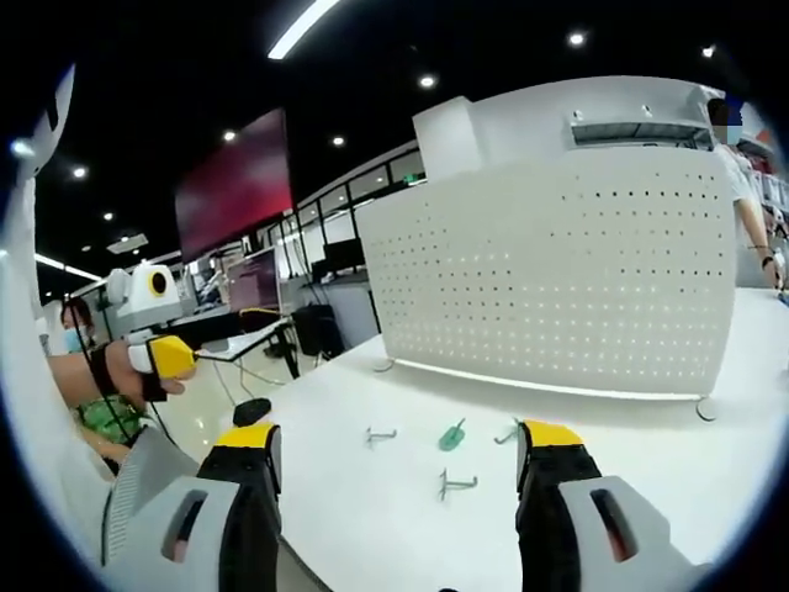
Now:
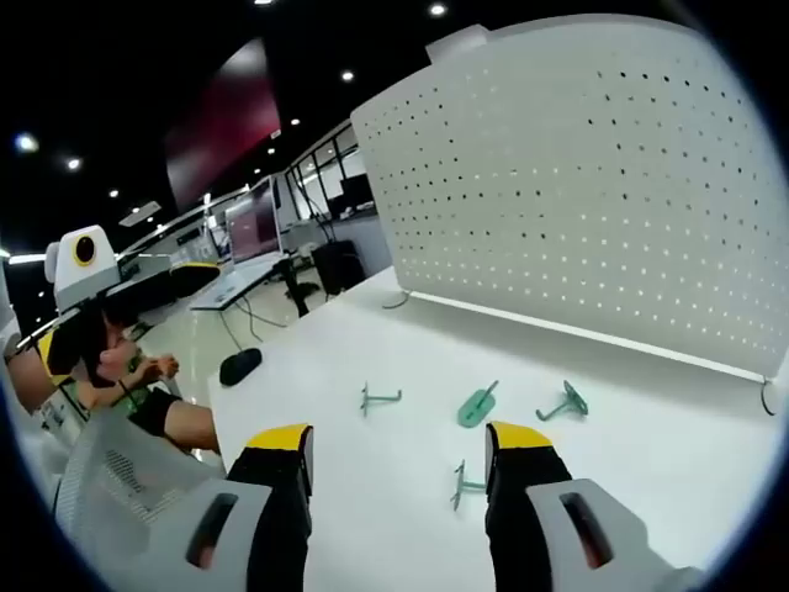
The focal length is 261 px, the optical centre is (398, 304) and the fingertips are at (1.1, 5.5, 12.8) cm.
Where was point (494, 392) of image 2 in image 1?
[462, 427]
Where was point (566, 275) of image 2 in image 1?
[529, 347]
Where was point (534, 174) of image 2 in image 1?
[508, 271]
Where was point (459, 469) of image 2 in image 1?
[442, 474]
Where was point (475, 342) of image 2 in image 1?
[449, 396]
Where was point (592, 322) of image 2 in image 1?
[548, 378]
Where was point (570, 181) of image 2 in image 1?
[538, 277]
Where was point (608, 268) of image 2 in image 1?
[568, 340]
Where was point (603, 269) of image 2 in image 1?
[563, 341]
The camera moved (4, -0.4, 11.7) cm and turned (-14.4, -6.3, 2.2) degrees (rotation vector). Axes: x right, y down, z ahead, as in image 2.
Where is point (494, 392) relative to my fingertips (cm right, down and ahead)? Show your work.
In image 1: (462, 427)
Lens distortion: too large to triangulate
Depth ≈ 25.2 cm
Right of the camera ≈ 10.2 cm
Down from the camera ≈ 9.3 cm
Offset = (right, down, depth) - fingertips = (10.2, 9.3, 25.2) - (1.1, 5.5, 12.8) = (9.1, 3.8, 12.4) cm
Between the fingers? no
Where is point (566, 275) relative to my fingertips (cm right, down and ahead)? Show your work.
In image 1: (529, 347)
Lens distortion: too large to triangulate
Depth ≈ 26.2 cm
Right of the camera ≈ 20.0 cm
Down from the camera ≈ -3.4 cm
Offset = (right, down, depth) - fingertips = (20.0, -3.4, 26.2) - (1.1, 5.5, 12.8) = (18.9, -8.9, 13.4) cm
Between the fingers? no
